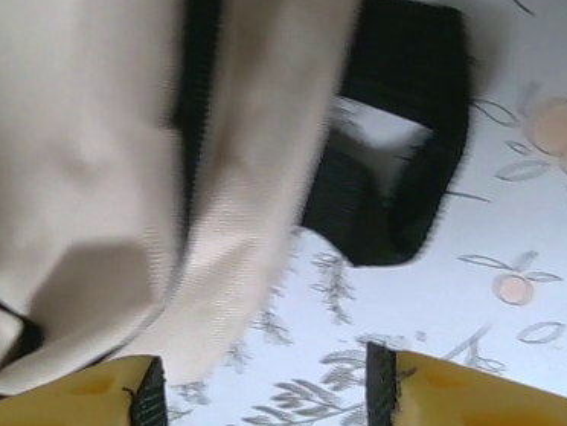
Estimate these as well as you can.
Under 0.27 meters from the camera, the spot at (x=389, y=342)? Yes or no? yes
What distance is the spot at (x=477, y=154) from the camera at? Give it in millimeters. Depth: 141 millimeters.
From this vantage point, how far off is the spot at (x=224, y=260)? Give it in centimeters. Its depth is about 17.8 centimeters.
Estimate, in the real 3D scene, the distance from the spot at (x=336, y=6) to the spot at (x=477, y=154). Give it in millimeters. Somewhere around 48 millimeters.
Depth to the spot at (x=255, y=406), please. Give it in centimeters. I'd say 22.5 centimeters.
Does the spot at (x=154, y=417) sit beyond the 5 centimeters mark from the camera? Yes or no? yes
